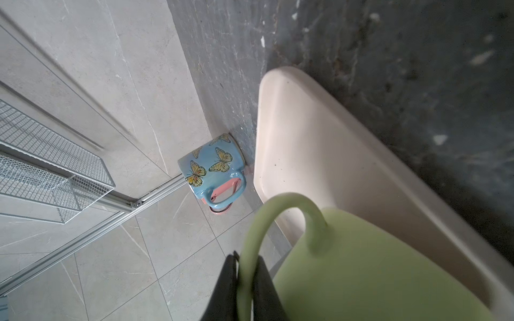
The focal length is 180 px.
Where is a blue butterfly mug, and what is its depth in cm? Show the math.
Position in the image: (213, 164)
Opposite edges: (191, 189), (244, 159)
Size in the image = sqrt((244 - 191)^2 + (189 - 159)^2) = 61 px
True size ≈ 11.0 cm
Distance from the camera = focal length * true size / size in the image = 180 * 11.0 / 61 = 32.5 cm
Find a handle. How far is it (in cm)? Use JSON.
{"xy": [216, 205], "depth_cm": 33.0}
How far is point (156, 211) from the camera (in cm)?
78.0
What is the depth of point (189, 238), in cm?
73.4
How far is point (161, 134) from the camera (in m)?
0.57
